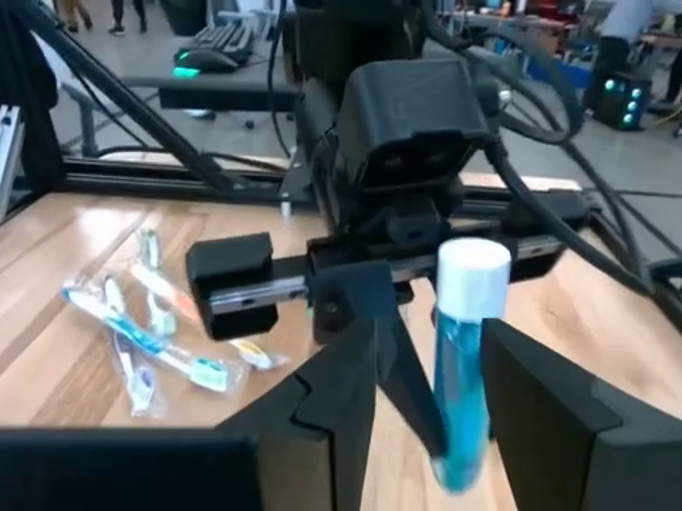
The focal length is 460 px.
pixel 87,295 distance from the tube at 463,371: 37.4 centimeters
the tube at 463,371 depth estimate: 14.7 centimeters
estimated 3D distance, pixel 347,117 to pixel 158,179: 52.7 centimeters
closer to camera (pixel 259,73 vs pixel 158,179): pixel 158,179
